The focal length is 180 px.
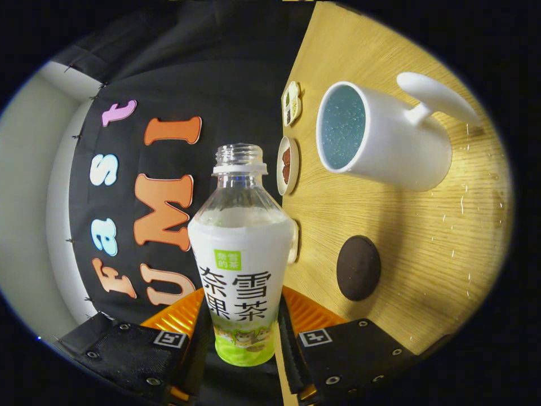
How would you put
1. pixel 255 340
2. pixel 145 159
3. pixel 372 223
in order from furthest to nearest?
pixel 145 159 > pixel 372 223 > pixel 255 340

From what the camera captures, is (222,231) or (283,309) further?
(283,309)

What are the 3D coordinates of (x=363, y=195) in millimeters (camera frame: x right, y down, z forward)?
(124, -12, 225)

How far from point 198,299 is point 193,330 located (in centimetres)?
3.7

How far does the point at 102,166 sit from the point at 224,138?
2.252 feet

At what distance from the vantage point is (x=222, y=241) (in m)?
0.076

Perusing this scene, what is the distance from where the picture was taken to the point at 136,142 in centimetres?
66.3

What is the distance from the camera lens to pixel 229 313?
3.50 inches

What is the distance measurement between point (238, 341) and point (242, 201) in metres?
0.113

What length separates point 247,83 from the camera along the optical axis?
2.337 feet

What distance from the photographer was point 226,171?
9.0cm

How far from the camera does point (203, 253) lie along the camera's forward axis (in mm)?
82

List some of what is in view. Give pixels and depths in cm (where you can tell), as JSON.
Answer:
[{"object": "white cup", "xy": [386, 138]}, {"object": "dark round coaster", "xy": [358, 267], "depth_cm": 20.1}, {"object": "juice bottle", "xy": [242, 254], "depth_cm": 7.9}, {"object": "wooden table", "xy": [420, 237]}]

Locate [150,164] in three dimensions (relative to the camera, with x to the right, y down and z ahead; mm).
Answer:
(-519, -204, 671)

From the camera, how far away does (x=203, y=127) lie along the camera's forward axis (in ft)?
2.278

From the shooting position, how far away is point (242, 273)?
81 mm

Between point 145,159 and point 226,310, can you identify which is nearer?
point 226,310

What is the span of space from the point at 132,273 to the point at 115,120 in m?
0.979
